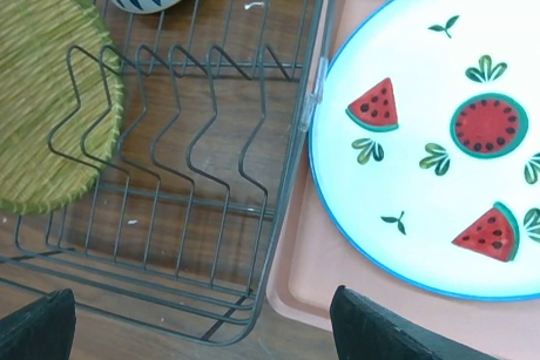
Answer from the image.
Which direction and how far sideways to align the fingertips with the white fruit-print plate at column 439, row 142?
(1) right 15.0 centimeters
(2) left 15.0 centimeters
(1) right 15.0 centimeters
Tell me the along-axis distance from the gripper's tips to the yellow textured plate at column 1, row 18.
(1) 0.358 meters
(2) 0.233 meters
(2) 0.233 meters
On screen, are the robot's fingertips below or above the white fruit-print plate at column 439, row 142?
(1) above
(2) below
(2) below
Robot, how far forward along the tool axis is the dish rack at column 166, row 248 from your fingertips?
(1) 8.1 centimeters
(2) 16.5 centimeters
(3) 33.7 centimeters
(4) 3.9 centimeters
(2) 16.5 centimeters
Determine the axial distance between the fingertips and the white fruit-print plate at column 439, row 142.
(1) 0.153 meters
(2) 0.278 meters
(1) 0.153 meters
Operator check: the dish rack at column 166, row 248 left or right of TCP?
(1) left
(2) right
(1) left
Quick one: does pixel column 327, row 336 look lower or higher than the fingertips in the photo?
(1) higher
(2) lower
(2) lower
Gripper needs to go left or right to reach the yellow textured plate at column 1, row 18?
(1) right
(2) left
(2) left
